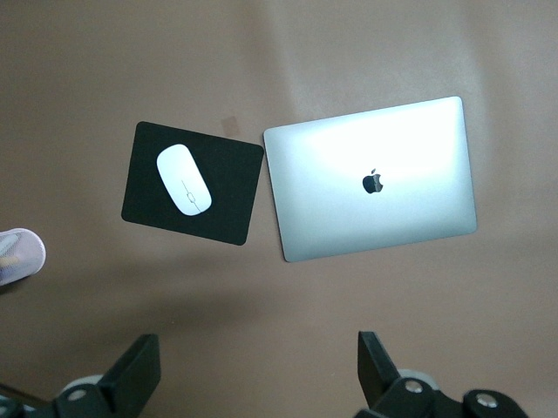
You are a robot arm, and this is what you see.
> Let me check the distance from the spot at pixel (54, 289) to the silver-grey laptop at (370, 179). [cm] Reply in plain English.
~55.3 cm
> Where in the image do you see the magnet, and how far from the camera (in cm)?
I'd need a view that shows the magnet, and this one doesn't.
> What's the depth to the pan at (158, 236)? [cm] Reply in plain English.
I can't tell, because I don't see any pan.
